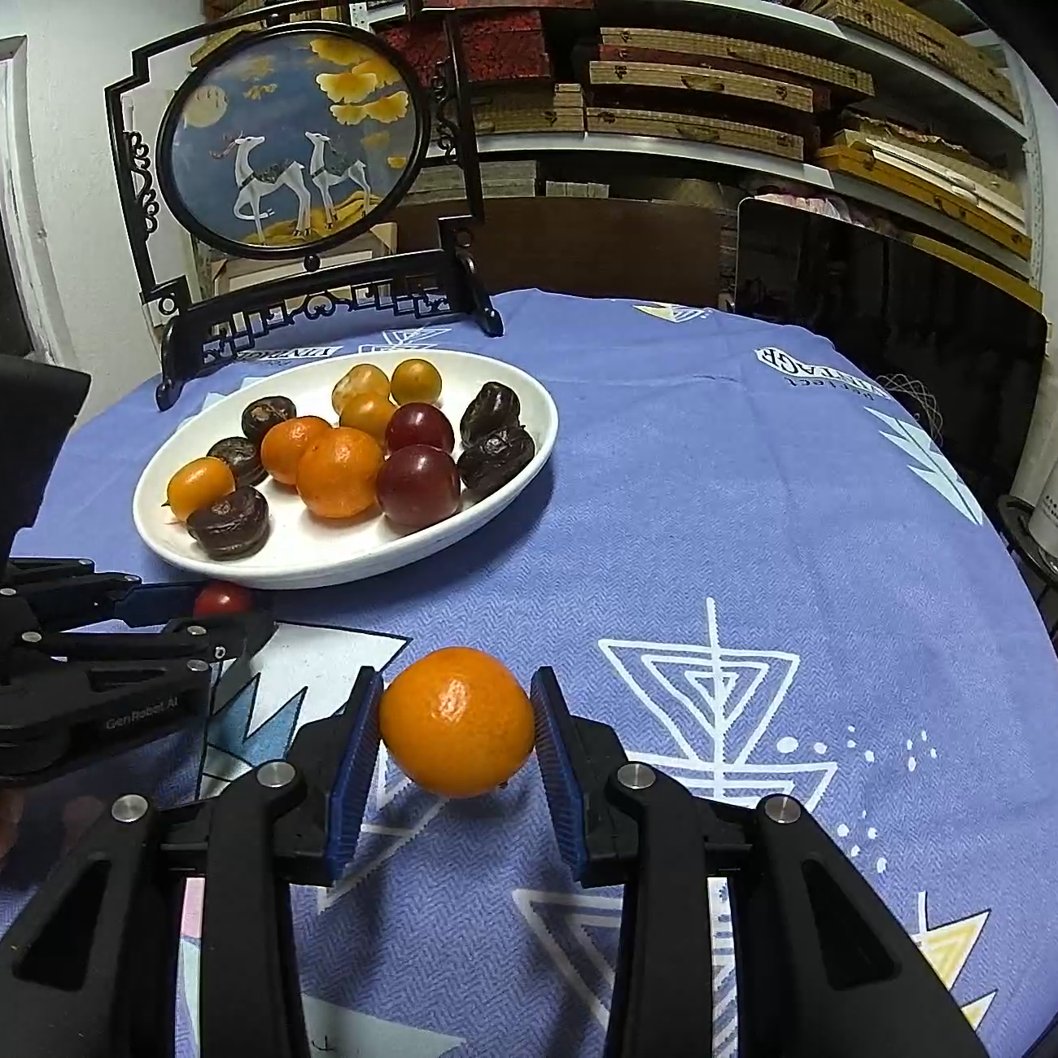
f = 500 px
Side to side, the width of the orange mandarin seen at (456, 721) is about 3 cm.
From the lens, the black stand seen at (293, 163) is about 40 cm away.
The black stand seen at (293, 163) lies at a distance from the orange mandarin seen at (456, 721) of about 58 cm.
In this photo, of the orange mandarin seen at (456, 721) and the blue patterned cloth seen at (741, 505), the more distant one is the blue patterned cloth.
